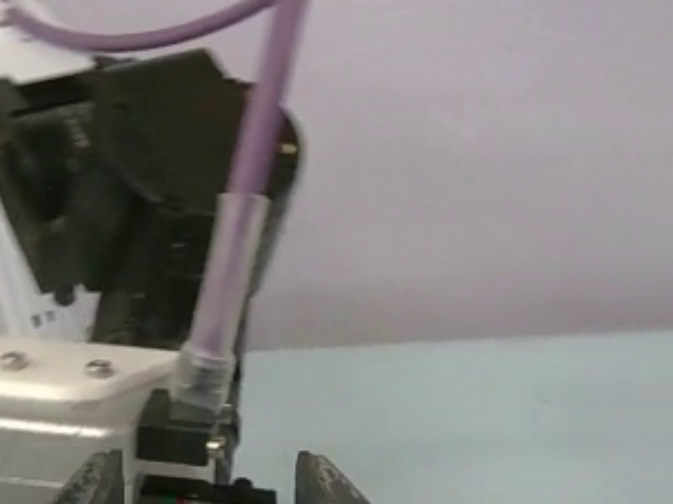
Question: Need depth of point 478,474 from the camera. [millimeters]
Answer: 732 mm.

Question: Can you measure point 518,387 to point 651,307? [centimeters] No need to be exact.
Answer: 23 cm.

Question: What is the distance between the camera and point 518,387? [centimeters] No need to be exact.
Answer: 84 cm.

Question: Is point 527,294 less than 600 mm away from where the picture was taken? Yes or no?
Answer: No.

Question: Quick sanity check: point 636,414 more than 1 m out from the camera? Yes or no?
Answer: No.

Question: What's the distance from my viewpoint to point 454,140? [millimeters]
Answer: 868 mm.

